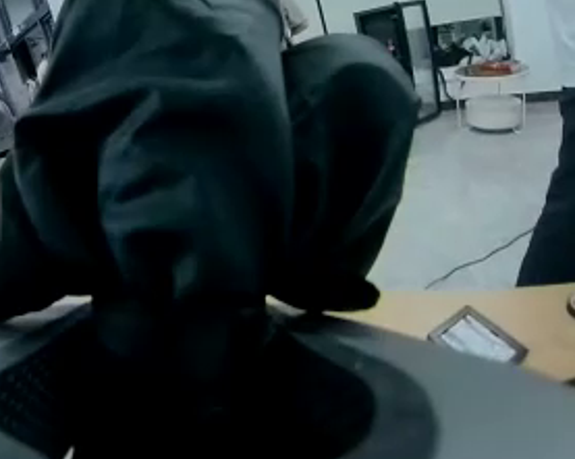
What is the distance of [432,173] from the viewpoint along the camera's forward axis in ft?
6.571

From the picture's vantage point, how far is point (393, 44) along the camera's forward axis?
8.049ft

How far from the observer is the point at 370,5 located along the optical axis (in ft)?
8.751

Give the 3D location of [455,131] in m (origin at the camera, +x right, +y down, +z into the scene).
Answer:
(1.367, -0.702, 2.442)

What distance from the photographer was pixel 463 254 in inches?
54.60

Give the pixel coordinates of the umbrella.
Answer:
(169,185)

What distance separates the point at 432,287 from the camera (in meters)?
1.276

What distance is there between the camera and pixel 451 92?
2.785 metres

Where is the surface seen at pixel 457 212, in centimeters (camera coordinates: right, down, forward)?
(86.7, -5.7, 162.9)

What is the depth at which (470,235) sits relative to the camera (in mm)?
1472

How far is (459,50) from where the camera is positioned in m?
2.713
